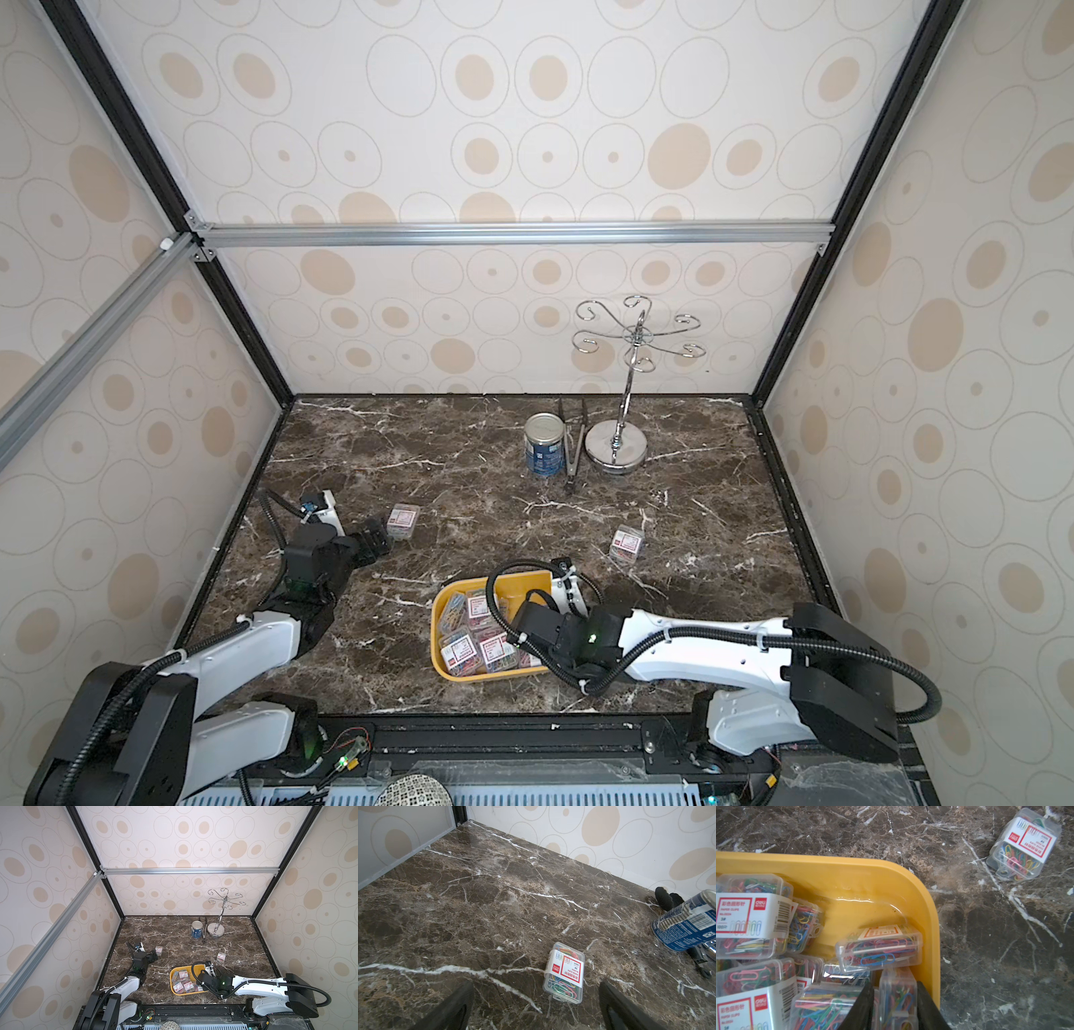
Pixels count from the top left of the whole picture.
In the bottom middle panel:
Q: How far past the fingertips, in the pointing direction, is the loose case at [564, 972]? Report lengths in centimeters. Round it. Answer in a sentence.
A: The forward distance from the fingertips along the gripper's axis to the loose case at [564, 972] is 6 centimetres.
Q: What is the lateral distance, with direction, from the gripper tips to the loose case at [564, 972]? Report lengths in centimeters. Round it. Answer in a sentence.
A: The side offset from the fingertips to the loose case at [564, 972] works out to 4 centimetres to the right.
